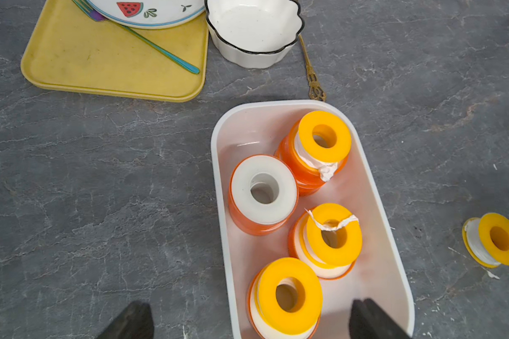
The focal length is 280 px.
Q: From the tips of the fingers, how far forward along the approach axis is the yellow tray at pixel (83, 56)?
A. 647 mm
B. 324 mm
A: B
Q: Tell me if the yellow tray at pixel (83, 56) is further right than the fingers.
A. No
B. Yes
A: A
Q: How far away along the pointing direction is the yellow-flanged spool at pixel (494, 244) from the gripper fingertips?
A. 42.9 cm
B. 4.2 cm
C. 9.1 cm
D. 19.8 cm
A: D
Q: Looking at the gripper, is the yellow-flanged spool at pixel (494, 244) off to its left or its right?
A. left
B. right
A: B
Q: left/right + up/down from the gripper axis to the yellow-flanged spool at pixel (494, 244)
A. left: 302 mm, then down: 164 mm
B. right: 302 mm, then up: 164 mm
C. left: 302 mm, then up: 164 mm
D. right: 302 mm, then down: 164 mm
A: D
